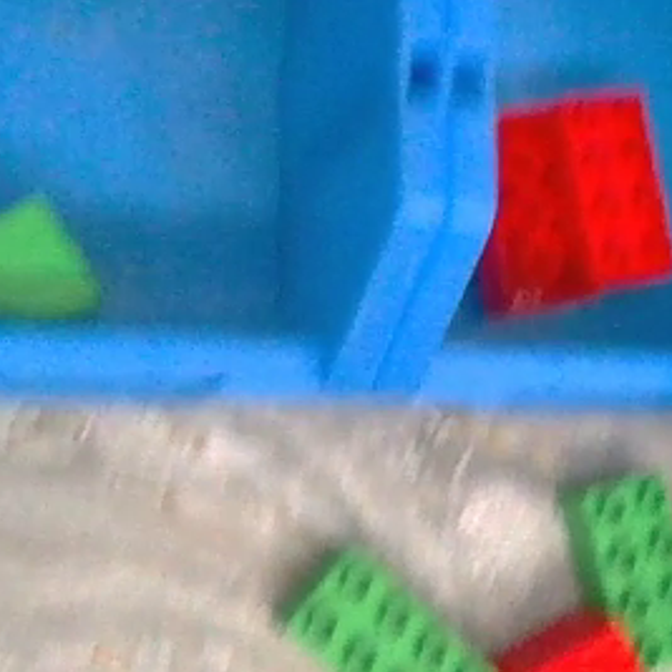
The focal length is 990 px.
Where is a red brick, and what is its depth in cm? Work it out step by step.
Position in the image: (577, 197)
Endpoints: (546, 100), (584, 306)
Size in pixels = √((584 - 546)² + (306 - 100)²) = 209 px
True size ≈ 6.8 cm
Depth = focal length × true size / size in pixels = 990 × 6.8 / 209 = 32.2 cm
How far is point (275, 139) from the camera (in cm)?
31.3
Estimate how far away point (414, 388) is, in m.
0.26
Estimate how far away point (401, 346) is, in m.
0.25
